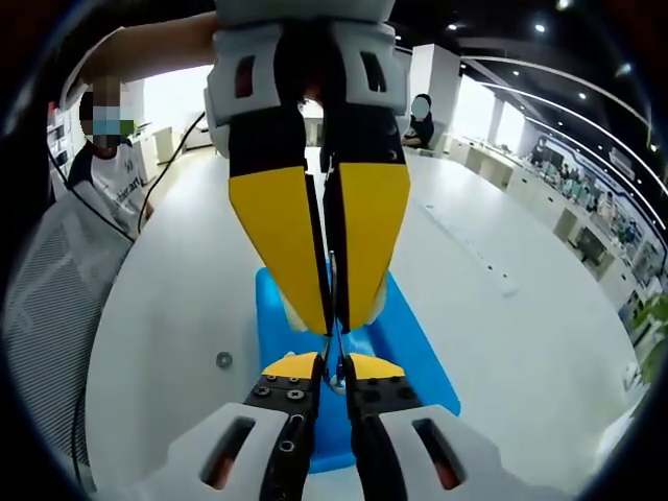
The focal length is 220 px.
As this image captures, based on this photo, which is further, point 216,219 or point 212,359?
point 216,219

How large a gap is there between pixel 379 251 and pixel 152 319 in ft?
0.853

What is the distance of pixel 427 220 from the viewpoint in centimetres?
40.3

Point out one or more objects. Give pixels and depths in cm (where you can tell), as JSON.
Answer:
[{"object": "blue plastic box", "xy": [416, 350], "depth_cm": 15.5}, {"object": "thin metal tweezers", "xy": [331, 262]}]

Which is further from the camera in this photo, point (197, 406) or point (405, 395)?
point (197, 406)

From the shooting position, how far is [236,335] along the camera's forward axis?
188 mm

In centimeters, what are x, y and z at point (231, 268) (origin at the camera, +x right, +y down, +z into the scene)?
(-13.2, 1.7, 25.6)

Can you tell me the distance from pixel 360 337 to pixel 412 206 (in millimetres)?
335

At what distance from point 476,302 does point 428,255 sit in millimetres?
104

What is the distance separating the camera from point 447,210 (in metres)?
0.455

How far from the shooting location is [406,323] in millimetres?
170

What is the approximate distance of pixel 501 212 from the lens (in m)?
0.525

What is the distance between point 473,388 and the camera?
0.159 meters

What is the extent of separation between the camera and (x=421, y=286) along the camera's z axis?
26.5 cm

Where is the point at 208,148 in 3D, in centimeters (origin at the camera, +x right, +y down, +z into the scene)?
(-256.4, -213.2, 350.9)

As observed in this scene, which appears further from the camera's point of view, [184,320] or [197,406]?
[184,320]

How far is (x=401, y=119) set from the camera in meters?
0.062

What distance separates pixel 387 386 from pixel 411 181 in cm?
59.5
